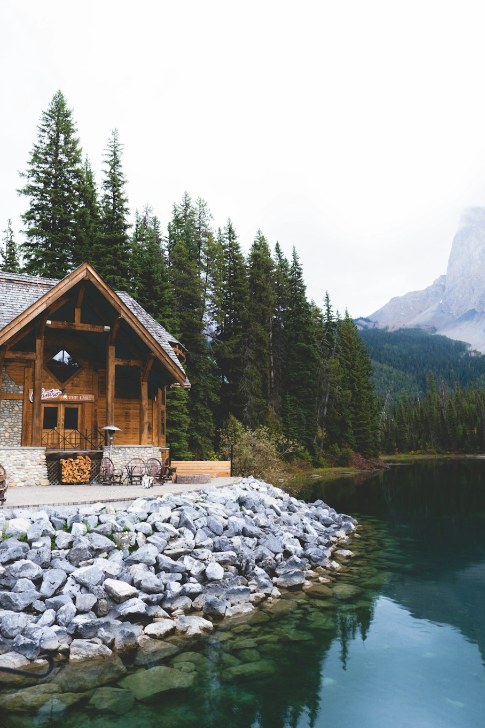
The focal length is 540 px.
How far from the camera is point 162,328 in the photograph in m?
24.3

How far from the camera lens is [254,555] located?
40.0 feet

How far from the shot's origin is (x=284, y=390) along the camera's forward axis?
49.2m

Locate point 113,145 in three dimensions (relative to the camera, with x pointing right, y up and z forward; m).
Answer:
(-8.73, 14.77, 36.15)

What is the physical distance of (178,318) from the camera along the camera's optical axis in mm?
34411

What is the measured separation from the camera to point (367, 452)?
59.0 metres

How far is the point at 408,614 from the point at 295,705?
174 inches

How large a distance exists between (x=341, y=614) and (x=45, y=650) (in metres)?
5.38

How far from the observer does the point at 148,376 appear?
21.1 metres

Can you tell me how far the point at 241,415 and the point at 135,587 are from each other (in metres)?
29.6

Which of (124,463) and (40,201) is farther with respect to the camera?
(40,201)

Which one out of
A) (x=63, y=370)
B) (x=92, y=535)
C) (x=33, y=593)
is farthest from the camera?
(x=63, y=370)

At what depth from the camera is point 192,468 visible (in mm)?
20907

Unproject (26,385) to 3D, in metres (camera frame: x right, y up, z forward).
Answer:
(-7.71, -0.77, 19.14)

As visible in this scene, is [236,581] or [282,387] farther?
[282,387]

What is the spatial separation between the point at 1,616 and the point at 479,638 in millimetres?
8046

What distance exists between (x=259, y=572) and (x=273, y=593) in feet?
2.11

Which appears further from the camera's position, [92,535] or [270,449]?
[270,449]

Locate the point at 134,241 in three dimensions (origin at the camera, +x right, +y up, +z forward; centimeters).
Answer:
(-750, 850, 3708)

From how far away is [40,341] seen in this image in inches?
707

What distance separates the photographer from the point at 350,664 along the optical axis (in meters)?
8.45

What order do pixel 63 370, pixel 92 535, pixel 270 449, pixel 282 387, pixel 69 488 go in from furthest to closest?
pixel 282 387 → pixel 270 449 → pixel 63 370 → pixel 69 488 → pixel 92 535

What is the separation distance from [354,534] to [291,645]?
9.86 m
